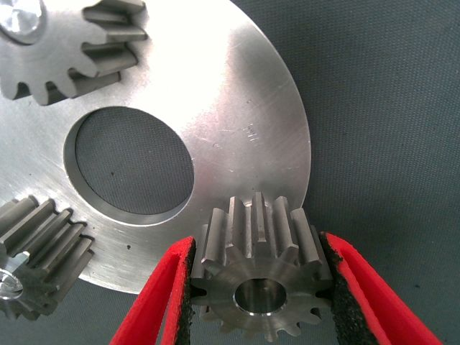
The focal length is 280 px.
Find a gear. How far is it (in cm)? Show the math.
Pixel: (261, 269)
Edges: (197, 252), (331, 280)
Size in pixels = √((331 - 197)² + (280 - 252)²) = 137 px
Actual size ≈ 4.0 cm
Depth = focal length · actual size / size in pixels = 280 · 4.0 / 137 = 8.2 cm
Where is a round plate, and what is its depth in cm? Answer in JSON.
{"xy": [210, 75], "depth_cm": 8.9}
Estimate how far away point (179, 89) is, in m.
0.092
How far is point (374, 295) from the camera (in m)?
0.068
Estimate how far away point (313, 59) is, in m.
0.092
